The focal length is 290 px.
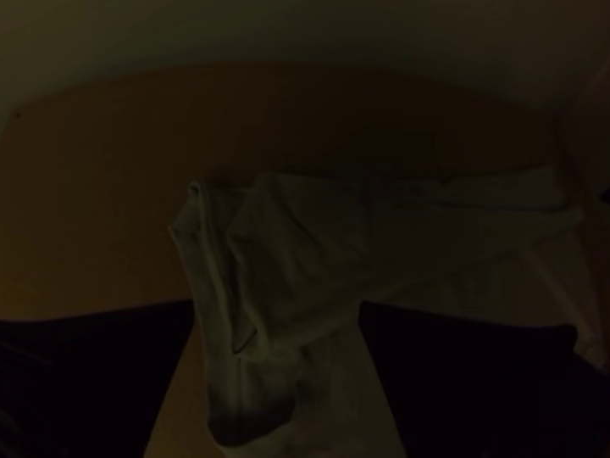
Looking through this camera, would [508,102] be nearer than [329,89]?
No

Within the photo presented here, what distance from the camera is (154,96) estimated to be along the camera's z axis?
305 millimetres

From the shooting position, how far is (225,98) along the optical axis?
1.053 feet

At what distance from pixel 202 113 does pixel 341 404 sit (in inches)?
12.73

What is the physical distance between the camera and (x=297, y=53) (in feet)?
1.296

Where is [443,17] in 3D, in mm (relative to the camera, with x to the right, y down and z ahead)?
(250, -361, 363)

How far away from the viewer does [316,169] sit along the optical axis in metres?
0.293

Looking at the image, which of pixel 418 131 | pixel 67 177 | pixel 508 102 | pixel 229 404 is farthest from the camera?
pixel 508 102

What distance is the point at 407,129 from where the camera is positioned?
1.187 ft

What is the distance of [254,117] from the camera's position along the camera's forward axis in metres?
0.313

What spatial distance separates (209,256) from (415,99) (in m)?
0.384

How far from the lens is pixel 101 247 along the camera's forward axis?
21.0 cm

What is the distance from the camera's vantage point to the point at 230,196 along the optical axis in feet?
0.832

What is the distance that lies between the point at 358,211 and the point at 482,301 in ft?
0.548

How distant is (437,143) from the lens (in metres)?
0.363

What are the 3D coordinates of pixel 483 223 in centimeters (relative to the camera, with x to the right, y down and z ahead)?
(21.7, -0.7, 30.8)

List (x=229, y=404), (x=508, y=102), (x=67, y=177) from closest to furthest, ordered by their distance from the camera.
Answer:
(x=229, y=404), (x=67, y=177), (x=508, y=102)

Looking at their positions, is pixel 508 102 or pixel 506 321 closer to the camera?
pixel 506 321

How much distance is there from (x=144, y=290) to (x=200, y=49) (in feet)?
1.106

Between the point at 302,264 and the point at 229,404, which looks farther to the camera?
the point at 302,264

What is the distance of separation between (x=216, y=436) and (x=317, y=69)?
1.475ft

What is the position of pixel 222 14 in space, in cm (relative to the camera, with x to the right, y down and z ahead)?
(-10.3, -29.0, 30.5)
